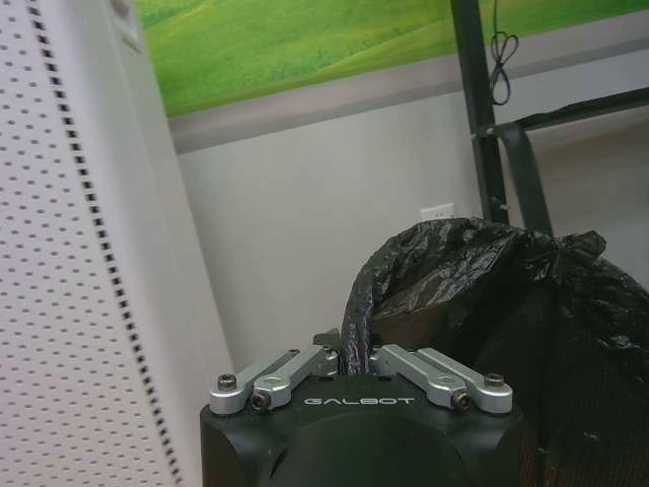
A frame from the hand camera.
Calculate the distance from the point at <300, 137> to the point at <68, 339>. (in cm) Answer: roughly 66.4 centimeters
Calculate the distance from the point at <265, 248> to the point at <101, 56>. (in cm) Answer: roughly 57.7 centimeters
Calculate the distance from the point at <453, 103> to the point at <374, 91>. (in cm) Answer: roughly 19.3 centimeters
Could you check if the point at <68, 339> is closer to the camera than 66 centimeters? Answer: Yes.
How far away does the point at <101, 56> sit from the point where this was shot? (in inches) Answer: Roughly 19.1 inches.
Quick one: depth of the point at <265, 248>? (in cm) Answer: The camera is 99.9 centimeters from the point at <265, 248>.
